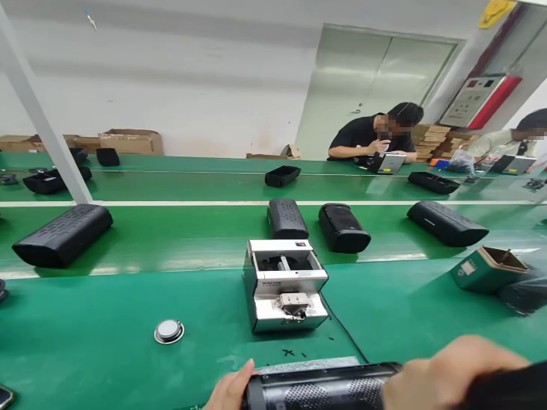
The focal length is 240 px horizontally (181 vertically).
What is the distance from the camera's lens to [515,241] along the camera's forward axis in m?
0.95

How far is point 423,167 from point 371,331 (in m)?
1.91

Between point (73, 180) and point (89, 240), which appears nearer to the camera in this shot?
point (89, 240)

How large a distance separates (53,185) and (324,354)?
1.07 meters

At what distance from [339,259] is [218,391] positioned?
0.55 metres

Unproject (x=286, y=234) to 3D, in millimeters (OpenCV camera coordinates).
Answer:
(32, 106, 625)

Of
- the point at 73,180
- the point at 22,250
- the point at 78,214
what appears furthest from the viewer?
the point at 73,180

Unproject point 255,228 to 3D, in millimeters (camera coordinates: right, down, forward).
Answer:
(-62, 106, 790)

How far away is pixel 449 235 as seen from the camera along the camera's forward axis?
2.817ft

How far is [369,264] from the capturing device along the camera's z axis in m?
0.72

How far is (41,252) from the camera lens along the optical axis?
0.45m

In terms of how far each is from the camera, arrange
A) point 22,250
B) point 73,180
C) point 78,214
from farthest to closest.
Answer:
point 73,180, point 78,214, point 22,250

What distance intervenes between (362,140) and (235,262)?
6.103ft

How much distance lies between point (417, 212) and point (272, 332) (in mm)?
841

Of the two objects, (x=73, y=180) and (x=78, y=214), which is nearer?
(x=78, y=214)

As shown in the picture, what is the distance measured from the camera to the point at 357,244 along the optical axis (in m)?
0.68

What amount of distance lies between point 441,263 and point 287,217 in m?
0.51

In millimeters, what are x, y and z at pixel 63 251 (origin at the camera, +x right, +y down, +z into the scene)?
(-482, 137, 474)

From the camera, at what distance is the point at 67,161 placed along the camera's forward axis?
0.68 metres

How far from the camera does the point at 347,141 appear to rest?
2.07 m

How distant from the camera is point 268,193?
125.1 centimetres

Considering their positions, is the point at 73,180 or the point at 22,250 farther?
the point at 73,180

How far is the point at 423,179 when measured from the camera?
154.5cm
